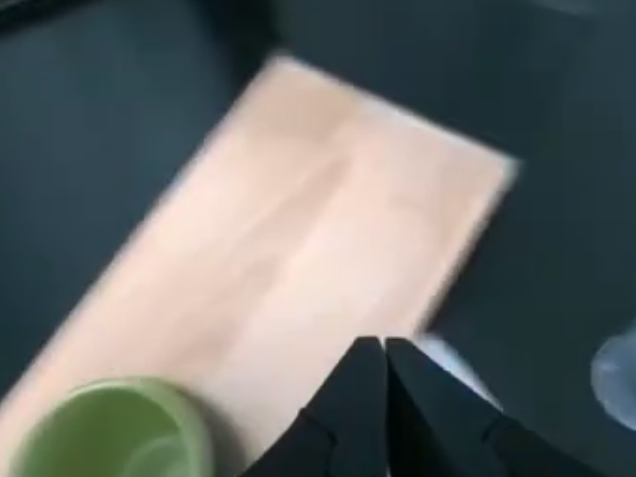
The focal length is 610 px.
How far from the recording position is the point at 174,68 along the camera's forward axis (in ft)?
1.81

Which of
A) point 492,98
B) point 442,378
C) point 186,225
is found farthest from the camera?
point 492,98

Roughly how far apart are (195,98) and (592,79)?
337mm

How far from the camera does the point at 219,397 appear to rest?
369 millimetres

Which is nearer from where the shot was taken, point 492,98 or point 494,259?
point 494,259

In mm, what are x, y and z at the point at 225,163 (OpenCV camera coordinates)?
(-68, -54, 447)

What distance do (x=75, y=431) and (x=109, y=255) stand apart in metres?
0.21

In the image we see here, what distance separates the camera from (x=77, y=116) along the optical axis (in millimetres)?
538

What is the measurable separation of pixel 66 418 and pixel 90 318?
0.14 m

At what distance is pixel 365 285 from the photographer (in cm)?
39.5

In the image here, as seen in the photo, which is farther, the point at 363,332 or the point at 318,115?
the point at 318,115

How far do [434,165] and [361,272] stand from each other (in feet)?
0.32

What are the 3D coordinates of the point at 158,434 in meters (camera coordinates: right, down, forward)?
(-0.080, 0.098, 0.299)

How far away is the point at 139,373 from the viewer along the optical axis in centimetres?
38.1

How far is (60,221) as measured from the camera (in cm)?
49.1

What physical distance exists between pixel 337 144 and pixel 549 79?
0.20 metres

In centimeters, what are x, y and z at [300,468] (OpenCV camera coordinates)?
(-0.2, 2.3, 6.1)

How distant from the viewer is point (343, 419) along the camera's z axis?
0.235ft

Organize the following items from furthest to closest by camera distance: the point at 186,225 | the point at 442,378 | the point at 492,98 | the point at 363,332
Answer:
the point at 492,98 > the point at 186,225 > the point at 363,332 > the point at 442,378

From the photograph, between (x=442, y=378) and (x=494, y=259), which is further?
(x=494, y=259)

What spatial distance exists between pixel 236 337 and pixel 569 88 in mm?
342

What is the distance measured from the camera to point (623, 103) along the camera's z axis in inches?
19.35

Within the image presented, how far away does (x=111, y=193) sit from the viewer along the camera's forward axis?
1.636 feet
